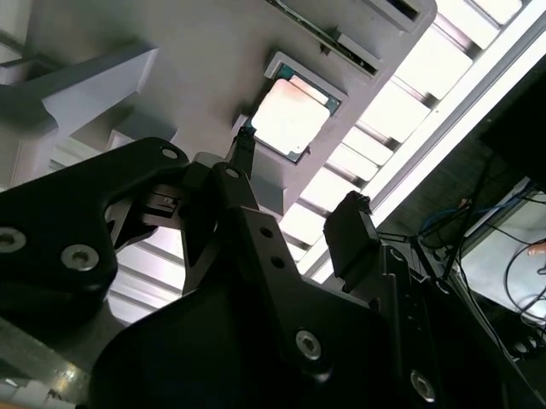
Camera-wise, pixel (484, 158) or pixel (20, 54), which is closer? pixel (20, 54)
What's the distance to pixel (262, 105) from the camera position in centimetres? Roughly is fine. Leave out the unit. 23
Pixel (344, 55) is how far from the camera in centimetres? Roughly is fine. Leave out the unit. 20
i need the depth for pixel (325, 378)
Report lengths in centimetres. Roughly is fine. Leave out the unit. 6
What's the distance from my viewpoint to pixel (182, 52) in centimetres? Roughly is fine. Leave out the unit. 22
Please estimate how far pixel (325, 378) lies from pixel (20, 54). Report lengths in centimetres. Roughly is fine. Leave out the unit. 28
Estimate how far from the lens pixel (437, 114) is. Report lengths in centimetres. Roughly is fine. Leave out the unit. 25
